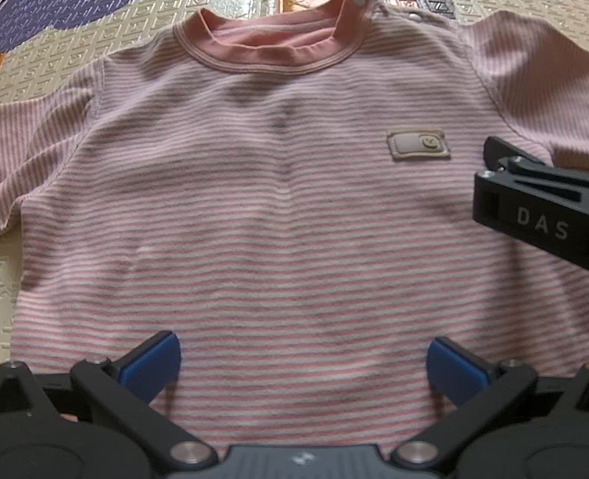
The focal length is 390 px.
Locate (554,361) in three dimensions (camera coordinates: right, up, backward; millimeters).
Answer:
(114, -53, -136)

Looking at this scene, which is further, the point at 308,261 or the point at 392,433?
the point at 308,261

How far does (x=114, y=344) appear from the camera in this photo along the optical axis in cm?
15.3

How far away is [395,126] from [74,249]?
179mm

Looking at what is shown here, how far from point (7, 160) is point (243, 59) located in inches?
6.71

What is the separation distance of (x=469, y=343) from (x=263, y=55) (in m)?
0.193

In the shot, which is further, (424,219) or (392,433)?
(424,219)

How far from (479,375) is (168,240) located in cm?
14.0

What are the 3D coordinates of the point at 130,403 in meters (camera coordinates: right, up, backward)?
(-0.036, -0.035, -0.073)

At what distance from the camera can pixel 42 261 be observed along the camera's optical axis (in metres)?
0.170

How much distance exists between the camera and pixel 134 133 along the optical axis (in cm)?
20.3

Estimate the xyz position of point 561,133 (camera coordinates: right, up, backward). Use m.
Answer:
(0.163, 0.067, -0.189)

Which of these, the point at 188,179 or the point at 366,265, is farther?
the point at 188,179

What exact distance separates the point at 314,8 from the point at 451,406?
0.263 metres

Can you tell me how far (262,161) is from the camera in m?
0.192

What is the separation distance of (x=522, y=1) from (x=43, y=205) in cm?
40.7

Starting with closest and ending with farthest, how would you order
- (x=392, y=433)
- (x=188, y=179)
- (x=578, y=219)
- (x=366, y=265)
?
(x=578, y=219), (x=392, y=433), (x=366, y=265), (x=188, y=179)

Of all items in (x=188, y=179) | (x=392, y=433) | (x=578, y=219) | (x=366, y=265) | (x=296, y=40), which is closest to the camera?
(x=578, y=219)

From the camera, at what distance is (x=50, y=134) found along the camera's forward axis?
206 mm

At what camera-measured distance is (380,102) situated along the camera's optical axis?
20.5 centimetres

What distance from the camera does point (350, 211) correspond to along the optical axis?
0.177m

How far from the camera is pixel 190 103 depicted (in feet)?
0.690

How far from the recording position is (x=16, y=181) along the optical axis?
7.39 inches
